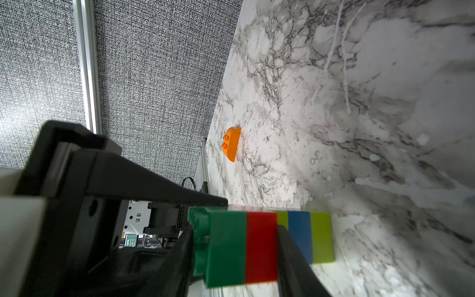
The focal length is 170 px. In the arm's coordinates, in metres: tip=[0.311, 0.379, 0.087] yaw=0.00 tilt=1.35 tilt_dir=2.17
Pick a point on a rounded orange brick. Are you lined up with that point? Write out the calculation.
Rounded orange brick: at (231, 144)
Spot straight below the gripper: (305, 239)
Error right in the image ≈ -0.162 m
Error up in the image ≈ 0.144 m
Image right, in the arm's axes = (cos(yaw), sin(yaw)) = (cos(0.00), sin(0.00)) = (1.000, 0.000)
Image up, in the arm's axes = (-sin(yaw), cos(yaw)) = (0.000, 1.000)
Move = error right × image right + error up × image up = -0.162 × (1.000, 0.000) + 0.144 × (0.000, 1.000) = (-0.162, 0.144) m
Target = tip + move = (0.311, 0.379) + (-0.162, 0.144) = (0.149, 0.523) m
Distance to move = √((-0.162)² + 0.144²) = 0.217 m
Lined up (within 0.02 m)? 0.217 ≥ 0.02, so no
